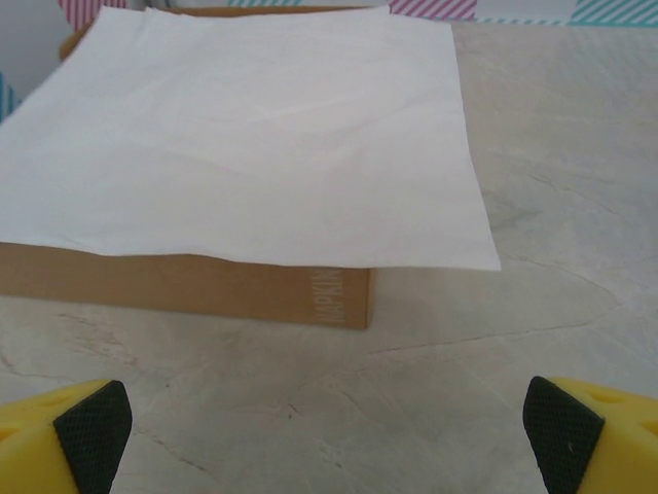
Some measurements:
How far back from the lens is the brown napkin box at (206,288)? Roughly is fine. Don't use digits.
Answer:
seven inches
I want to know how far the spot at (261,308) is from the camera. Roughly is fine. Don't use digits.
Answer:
seven inches
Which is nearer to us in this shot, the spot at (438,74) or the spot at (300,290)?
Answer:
the spot at (300,290)
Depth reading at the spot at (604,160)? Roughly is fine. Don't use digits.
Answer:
ten inches
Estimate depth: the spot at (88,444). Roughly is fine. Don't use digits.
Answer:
three inches
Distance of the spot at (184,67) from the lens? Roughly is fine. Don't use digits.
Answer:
nine inches
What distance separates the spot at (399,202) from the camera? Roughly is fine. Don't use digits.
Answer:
six inches
